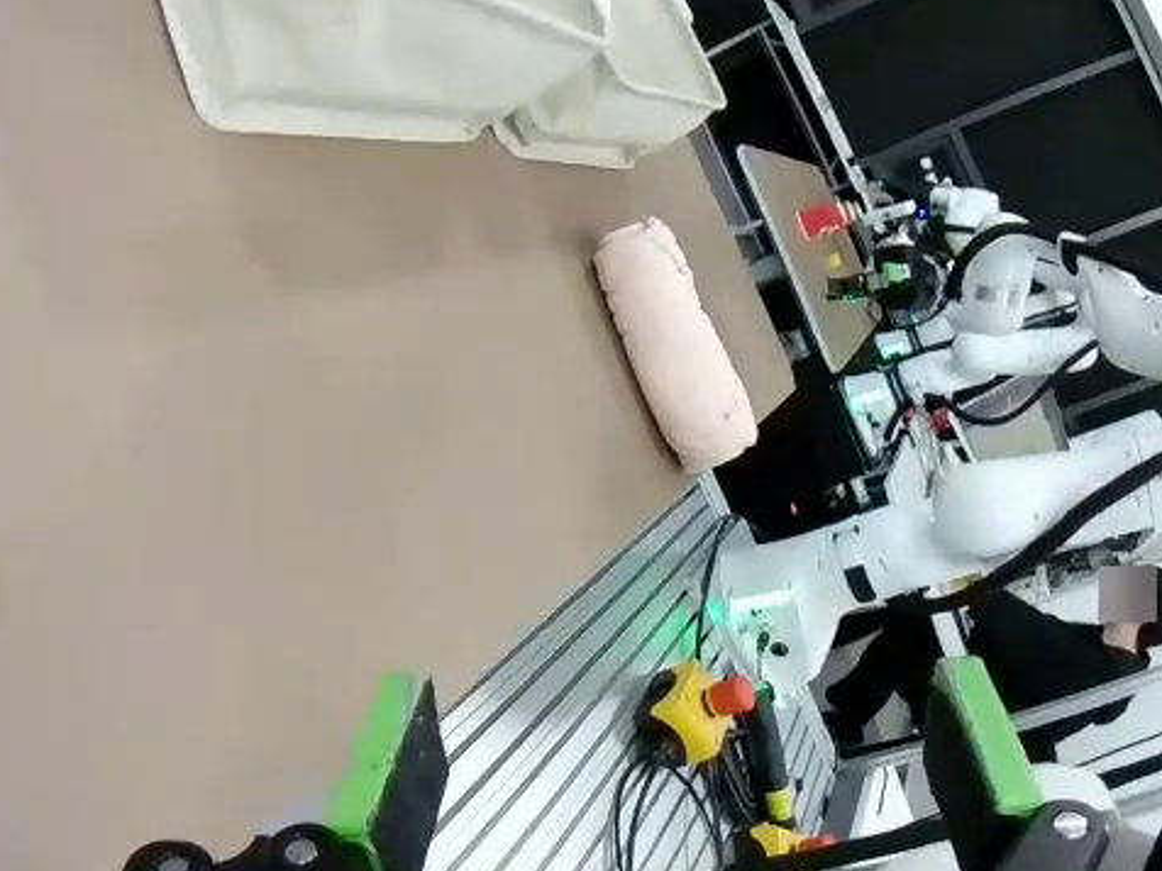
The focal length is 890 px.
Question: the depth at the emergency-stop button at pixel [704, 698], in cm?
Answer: 83.1 cm

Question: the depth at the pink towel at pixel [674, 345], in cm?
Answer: 71.6 cm

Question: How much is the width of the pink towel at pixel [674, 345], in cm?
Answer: 7.8 cm

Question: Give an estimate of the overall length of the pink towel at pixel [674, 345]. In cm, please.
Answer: 21.0 cm

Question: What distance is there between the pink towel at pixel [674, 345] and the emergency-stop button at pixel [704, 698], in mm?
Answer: 347 mm

